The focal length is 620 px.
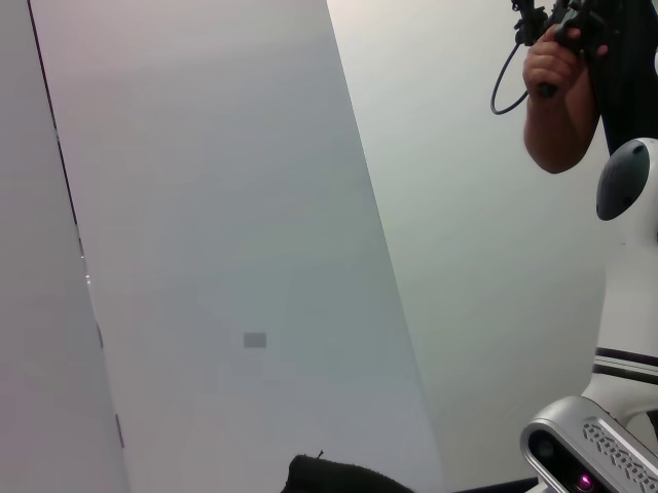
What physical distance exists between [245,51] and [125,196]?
0.254 m

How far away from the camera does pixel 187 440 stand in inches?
32.11

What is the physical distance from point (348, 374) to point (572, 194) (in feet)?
3.792

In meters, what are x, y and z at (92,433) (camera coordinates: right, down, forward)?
(-0.284, 0.228, 0.780)

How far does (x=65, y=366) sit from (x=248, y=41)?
0.484 meters

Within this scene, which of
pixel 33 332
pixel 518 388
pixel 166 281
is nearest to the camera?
pixel 33 332

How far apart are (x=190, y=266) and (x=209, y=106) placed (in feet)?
0.719

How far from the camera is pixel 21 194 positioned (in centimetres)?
75.6

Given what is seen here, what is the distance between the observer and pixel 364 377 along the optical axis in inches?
32.42

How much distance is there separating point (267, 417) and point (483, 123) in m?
1.211

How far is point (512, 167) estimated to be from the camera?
1.741 metres

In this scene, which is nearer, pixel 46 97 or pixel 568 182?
pixel 46 97

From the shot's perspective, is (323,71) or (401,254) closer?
(323,71)

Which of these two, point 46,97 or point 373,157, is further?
point 373,157

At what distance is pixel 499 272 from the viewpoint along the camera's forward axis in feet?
5.677

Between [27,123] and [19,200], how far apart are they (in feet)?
0.383

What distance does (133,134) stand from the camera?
2.789ft

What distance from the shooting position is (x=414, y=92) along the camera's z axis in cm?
176.9

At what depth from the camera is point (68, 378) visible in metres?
0.762

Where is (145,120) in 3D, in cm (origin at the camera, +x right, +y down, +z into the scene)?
(-23.9, -17.5, 85.1)

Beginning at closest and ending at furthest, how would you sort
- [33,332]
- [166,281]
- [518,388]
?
[33,332] < [166,281] < [518,388]

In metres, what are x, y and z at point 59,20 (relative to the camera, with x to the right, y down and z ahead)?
(-0.359, -0.314, 0.864)

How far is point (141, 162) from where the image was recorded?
0.847m
